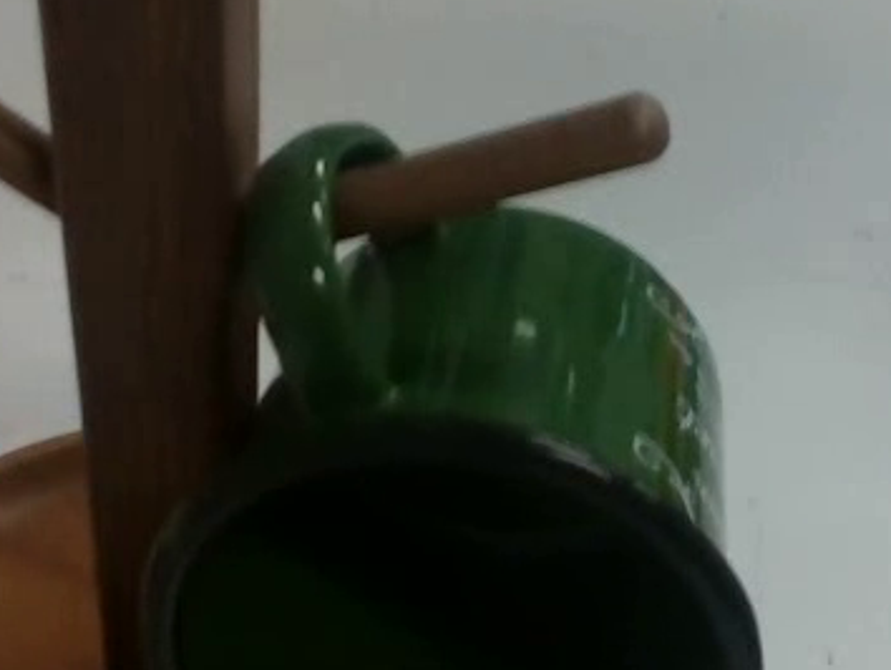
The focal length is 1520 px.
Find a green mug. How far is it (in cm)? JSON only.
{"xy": [466, 507], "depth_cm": 30.6}
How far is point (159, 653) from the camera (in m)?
0.238
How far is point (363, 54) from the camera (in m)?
0.530
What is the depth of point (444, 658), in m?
0.282
